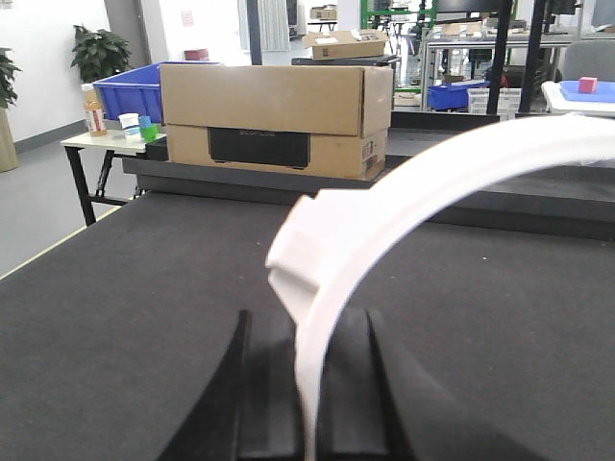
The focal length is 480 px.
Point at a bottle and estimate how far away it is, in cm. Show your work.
Position in the image: (92, 108)
Opposite edges: (88, 84), (98, 136)
Size in pixels = √((98 - 88)² + (136 - 84)²) = 53 px
Physical size ≈ 18.5 cm
Depth = focal length × physical size / size in pixels = 480 × 18.5 / 53 = 167.5 cm
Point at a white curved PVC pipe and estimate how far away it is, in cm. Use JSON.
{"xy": [336, 234], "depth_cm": 9.4}
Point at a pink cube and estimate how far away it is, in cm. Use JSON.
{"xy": [588, 84], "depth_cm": 189.8}
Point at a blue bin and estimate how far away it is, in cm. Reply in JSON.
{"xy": [129, 91], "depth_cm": 174.4}
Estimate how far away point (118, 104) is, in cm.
178.3
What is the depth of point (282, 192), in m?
1.02
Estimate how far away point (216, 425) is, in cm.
7.4
